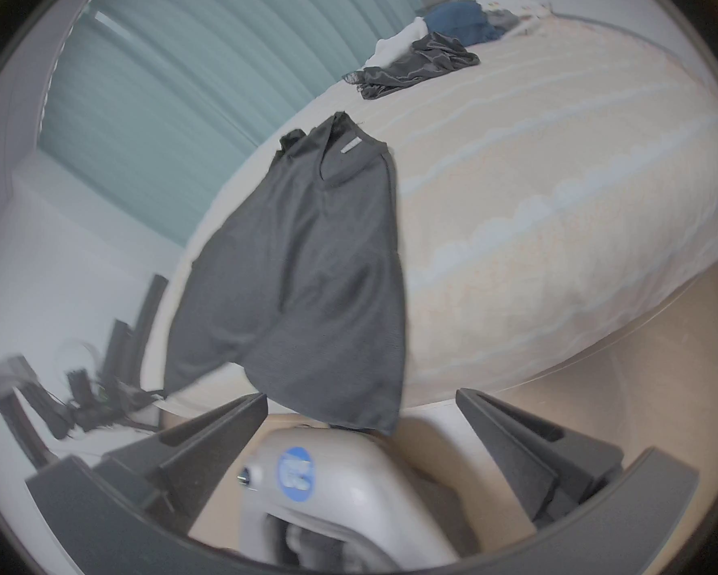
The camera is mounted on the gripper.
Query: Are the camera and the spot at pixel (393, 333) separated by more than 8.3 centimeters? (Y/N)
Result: Y
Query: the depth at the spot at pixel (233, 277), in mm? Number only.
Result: 271
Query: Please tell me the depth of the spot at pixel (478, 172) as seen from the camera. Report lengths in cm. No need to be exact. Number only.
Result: 12
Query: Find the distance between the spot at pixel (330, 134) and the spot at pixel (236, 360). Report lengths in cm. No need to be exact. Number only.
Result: 35
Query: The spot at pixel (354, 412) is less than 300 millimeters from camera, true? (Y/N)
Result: Y
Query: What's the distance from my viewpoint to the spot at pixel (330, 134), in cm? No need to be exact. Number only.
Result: 29
